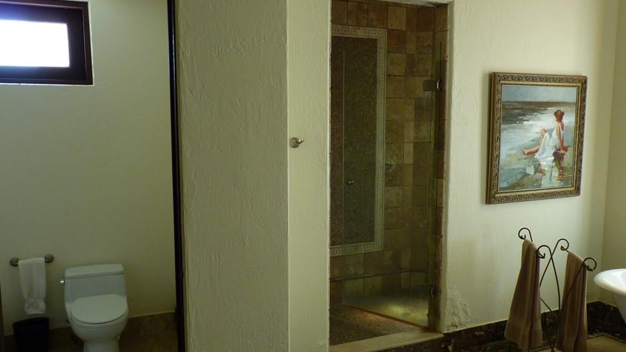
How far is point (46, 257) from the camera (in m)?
3.749
